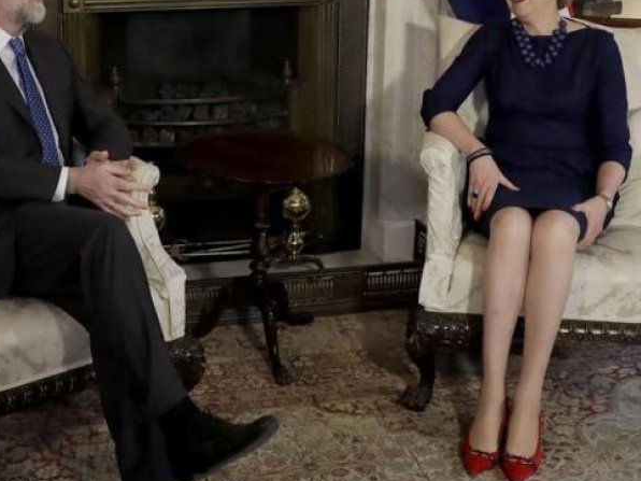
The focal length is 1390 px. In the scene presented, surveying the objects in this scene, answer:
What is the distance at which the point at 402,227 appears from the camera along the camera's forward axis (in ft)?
13.6

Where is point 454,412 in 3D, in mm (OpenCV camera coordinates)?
(303, 390, 3173)

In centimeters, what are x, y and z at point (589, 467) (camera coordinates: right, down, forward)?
(56, 47, 293)

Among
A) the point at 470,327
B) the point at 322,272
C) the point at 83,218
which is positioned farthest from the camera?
the point at 322,272

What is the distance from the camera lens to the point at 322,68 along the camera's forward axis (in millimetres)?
4091

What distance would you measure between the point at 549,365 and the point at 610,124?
2.25 ft

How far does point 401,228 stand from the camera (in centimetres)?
416

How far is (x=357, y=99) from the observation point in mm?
4133

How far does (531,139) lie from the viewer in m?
3.12

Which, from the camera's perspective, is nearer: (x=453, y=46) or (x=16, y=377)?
(x=16, y=377)

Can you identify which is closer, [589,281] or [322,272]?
[589,281]

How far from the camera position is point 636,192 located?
3.28m

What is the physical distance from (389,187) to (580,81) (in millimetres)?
1153

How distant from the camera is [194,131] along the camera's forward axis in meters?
4.12

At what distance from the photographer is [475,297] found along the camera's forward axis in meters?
3.04

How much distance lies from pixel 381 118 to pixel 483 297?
1.26 m

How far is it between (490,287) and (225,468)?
668mm

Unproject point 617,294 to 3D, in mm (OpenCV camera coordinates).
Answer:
(637, 115, 3016)

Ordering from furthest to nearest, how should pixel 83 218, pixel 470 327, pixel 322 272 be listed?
pixel 322 272 → pixel 470 327 → pixel 83 218

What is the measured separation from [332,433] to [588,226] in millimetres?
710

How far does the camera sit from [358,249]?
14.1 ft

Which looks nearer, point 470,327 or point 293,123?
point 470,327

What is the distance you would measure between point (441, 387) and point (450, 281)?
1.22 ft
